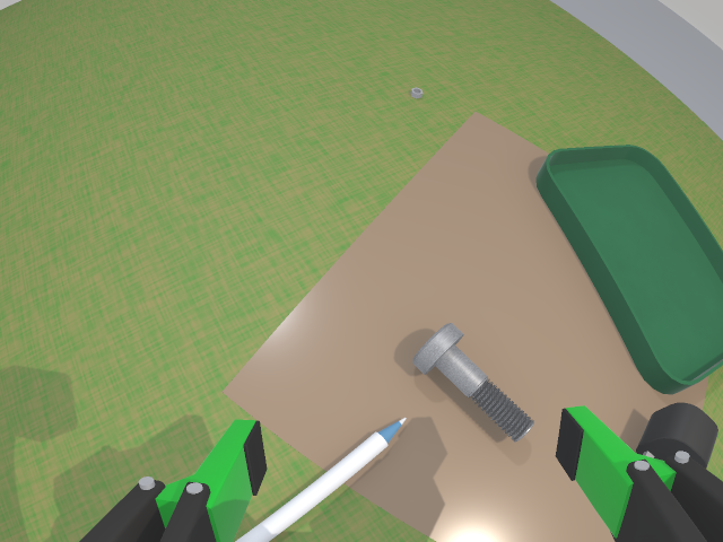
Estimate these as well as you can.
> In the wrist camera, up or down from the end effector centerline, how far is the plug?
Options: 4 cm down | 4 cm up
4 cm down
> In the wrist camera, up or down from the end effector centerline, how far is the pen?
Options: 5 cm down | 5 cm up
5 cm down
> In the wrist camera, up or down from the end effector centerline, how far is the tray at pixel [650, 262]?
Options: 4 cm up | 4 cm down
4 cm up
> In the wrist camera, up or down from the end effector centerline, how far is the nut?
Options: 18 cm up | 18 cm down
18 cm up
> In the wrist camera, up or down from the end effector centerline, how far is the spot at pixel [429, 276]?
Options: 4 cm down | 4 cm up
4 cm up
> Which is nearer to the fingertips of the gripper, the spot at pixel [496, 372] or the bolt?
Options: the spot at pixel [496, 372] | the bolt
the bolt
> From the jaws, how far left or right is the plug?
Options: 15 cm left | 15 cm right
15 cm right
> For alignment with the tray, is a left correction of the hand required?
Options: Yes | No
No
